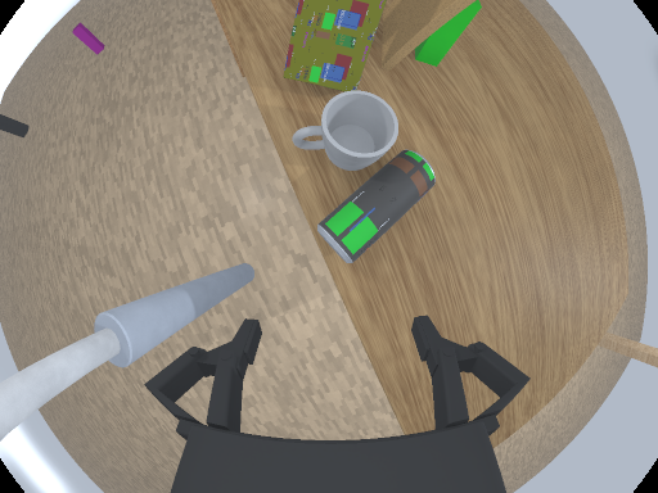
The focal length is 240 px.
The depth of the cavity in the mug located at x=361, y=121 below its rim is 0.061 metres.
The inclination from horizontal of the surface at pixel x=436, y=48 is 90 degrees.
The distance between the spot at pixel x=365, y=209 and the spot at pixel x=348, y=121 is 0.119 metres.
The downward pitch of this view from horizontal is 86 degrees.
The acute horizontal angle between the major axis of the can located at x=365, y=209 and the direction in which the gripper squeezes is 41 degrees.
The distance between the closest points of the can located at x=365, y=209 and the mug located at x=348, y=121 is 0.010 metres.
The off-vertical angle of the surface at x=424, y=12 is 16 degrees.
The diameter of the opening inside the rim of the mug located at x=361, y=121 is 0.066 metres.
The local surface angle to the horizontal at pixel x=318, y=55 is 50 degrees.
